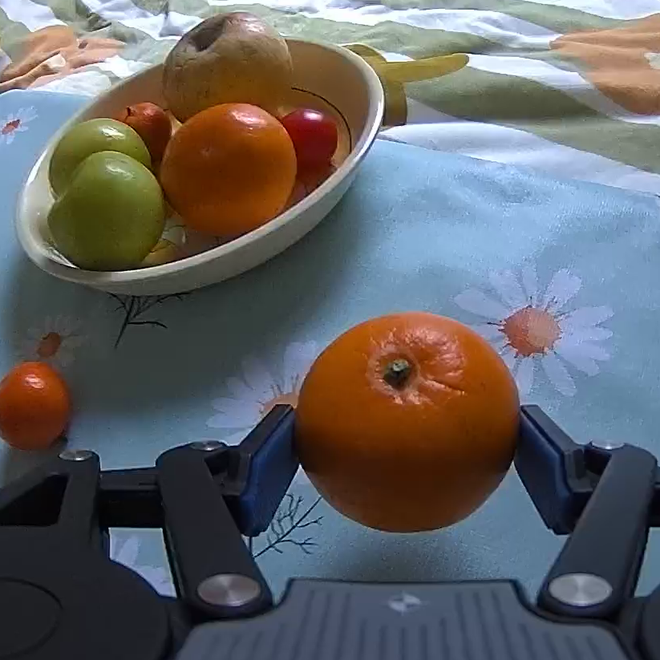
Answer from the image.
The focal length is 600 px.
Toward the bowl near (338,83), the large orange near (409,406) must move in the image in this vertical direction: up.
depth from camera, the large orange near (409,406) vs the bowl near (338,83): closer
